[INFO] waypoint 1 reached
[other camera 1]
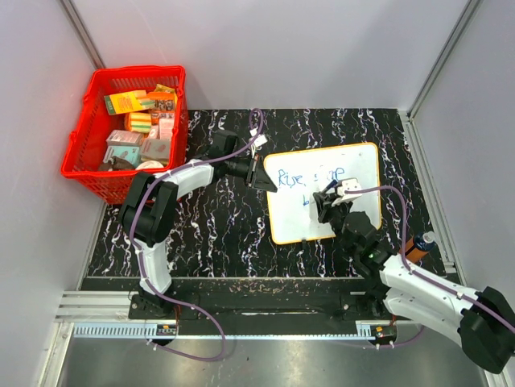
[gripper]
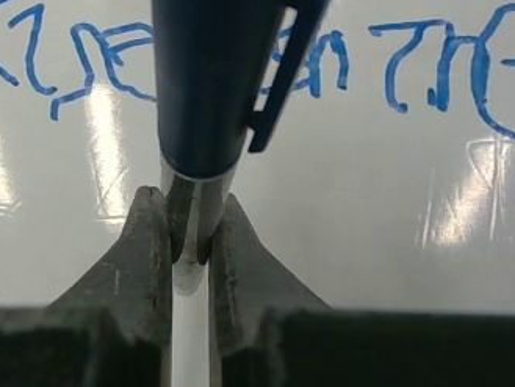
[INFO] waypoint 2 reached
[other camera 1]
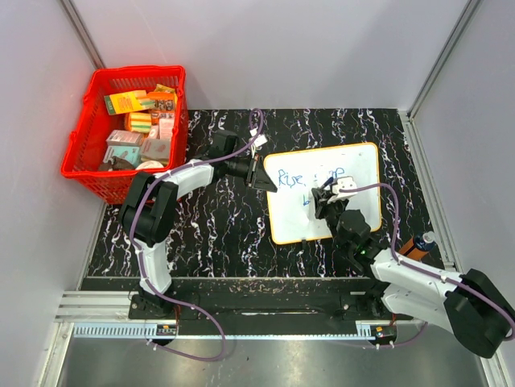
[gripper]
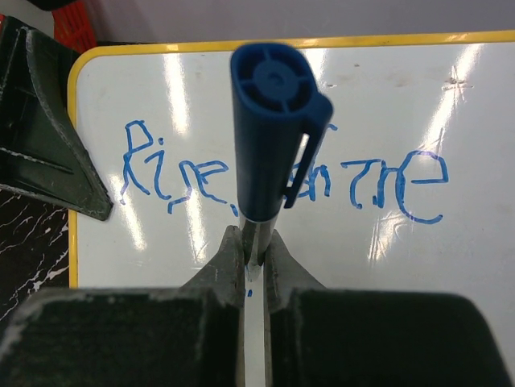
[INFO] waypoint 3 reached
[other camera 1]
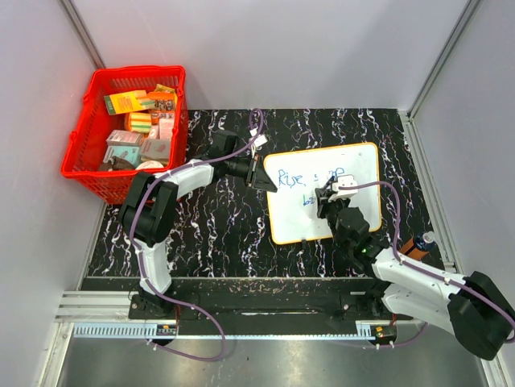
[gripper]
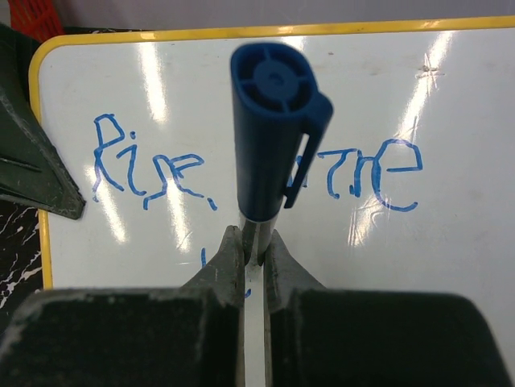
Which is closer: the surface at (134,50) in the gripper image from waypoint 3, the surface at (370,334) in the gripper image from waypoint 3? When the surface at (134,50) in the gripper image from waypoint 3 and the surface at (370,334) in the gripper image from waypoint 3 are compared by distance to the camera, the closer is the surface at (370,334) in the gripper image from waypoint 3.
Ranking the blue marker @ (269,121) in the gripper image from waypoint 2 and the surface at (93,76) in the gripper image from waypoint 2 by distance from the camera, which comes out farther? Depth comparison of the blue marker @ (269,121) in the gripper image from waypoint 2 and the surface at (93,76) in the gripper image from waypoint 2: the farther is the surface at (93,76) in the gripper image from waypoint 2.
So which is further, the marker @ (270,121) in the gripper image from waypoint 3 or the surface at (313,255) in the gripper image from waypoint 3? Ranking the marker @ (270,121) in the gripper image from waypoint 3 and the surface at (313,255) in the gripper image from waypoint 3 by depth, the farther comes out as the surface at (313,255) in the gripper image from waypoint 3.
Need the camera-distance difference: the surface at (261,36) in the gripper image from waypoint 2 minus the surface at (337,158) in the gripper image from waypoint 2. The depth gap between the surface at (337,158) in the gripper image from waypoint 2 and the farther surface at (261,36) in the gripper image from waypoint 2 is 0.39 metres.
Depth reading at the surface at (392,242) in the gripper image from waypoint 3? Relative to the camera, the surface at (392,242) in the gripper image from waypoint 3 sits at a depth of 0.18 metres.
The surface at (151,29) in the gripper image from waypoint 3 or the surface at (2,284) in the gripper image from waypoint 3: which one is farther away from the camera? Between the surface at (151,29) in the gripper image from waypoint 3 and the surface at (2,284) in the gripper image from waypoint 3, the more distant from the lens is the surface at (151,29) in the gripper image from waypoint 3.
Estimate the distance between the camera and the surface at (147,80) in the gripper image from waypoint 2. The estimated depth of the surface at (147,80) in the gripper image from waypoint 2 from the camera is 0.20 metres.
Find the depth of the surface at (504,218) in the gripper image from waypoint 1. The surface at (504,218) in the gripper image from waypoint 1 has a depth from the camera of 0.20 metres.
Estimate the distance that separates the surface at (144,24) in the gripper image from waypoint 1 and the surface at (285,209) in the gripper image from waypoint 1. The distance from the surface at (144,24) in the gripper image from waypoint 1 to the surface at (285,209) in the gripper image from waypoint 1 is 0.08 metres.
